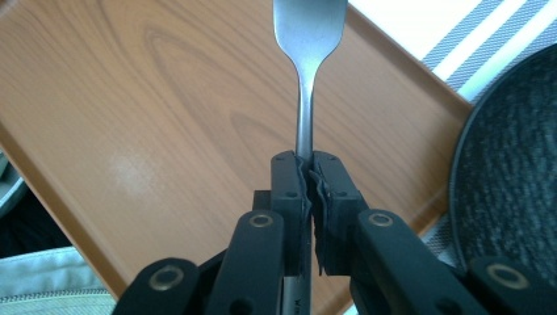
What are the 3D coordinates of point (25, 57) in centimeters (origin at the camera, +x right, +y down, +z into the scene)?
(-21.8, -8.8, 24.5)

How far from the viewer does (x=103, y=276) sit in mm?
203

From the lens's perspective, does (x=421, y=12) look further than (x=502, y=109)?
Yes

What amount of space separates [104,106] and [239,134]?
116mm

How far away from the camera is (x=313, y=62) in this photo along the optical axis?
10.0cm

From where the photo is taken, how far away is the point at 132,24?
23.8cm

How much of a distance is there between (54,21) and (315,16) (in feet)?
0.86

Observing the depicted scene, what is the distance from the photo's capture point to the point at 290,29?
0.10m

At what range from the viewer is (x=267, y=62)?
219 millimetres

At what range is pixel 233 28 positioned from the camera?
0.23 metres

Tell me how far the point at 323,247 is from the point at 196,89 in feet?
0.59

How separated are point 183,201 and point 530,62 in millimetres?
244

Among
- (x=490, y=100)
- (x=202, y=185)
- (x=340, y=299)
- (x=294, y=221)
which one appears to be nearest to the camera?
(x=294, y=221)

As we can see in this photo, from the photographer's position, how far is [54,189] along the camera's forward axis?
225mm

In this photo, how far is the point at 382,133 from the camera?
0.20 m

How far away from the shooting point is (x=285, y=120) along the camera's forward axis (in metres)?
0.21

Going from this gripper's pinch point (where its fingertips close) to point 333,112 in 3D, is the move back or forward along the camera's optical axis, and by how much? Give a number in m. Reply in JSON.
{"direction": "forward", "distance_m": 0.096}

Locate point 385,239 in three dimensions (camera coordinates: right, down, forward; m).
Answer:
(0.024, 0.018, 0.064)

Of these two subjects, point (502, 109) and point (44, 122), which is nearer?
point (502, 109)

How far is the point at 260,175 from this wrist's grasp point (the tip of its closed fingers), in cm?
10.0

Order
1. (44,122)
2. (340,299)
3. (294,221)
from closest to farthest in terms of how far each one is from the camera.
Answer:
1. (294,221)
2. (340,299)
3. (44,122)

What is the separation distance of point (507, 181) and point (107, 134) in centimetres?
28.6

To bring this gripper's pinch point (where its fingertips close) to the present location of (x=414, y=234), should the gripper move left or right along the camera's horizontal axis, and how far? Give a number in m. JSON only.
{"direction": "right", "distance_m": 0.023}

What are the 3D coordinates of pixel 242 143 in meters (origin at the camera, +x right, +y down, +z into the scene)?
(-0.026, -0.011, 0.214)

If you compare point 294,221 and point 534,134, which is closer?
point 294,221

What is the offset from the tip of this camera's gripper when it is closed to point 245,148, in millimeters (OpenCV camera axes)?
(-33, -15, 101)

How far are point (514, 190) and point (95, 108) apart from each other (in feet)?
1.01
